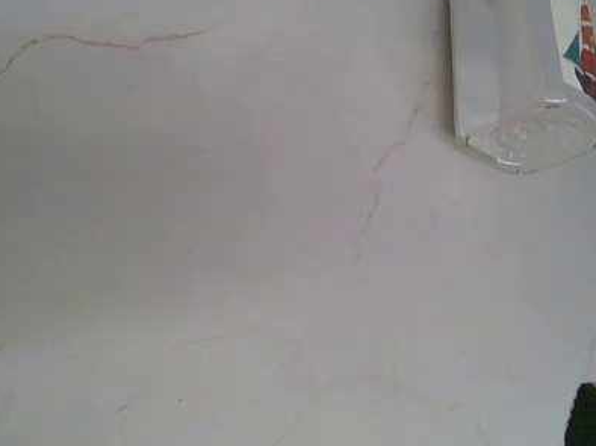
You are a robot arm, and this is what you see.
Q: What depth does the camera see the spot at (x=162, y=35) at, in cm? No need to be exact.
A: Around 23 cm
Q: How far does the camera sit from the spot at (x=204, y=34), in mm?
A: Around 241 mm
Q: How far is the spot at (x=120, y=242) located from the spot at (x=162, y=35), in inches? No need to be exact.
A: Around 3 in
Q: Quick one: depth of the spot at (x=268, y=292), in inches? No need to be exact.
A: Around 9 in
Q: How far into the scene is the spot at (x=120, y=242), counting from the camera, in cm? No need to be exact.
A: Around 20 cm
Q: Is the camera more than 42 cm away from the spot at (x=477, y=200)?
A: No
